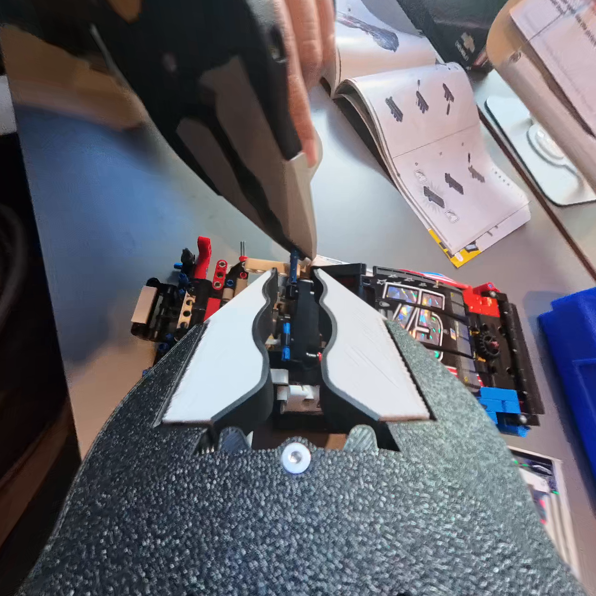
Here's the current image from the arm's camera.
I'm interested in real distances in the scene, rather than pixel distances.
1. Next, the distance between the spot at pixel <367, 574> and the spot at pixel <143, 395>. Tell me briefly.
~6.3 cm
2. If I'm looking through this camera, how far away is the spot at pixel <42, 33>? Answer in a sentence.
That's 21.7 cm.
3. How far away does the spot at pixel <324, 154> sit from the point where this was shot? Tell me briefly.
28.5 cm from the camera.
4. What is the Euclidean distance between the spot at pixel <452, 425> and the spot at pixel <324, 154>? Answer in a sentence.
It's about 29.7 cm.
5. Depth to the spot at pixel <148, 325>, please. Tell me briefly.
Estimated at 16.1 cm.
